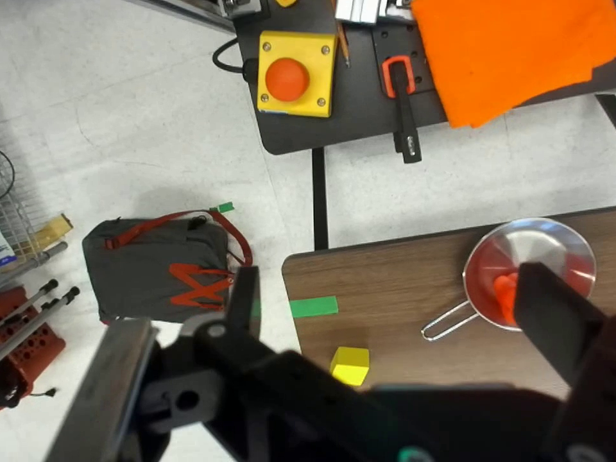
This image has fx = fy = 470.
- measured depth of the perforated black bench at pixel x=344, y=133: 0.53 m
- point x=406, y=173 distance to camera: 1.25 m
- point x=2, y=337/point x=119, y=353 closer to camera: point x=119, y=353
- larger camera distance point x=509, y=203 or point x=609, y=418: point x=509, y=203
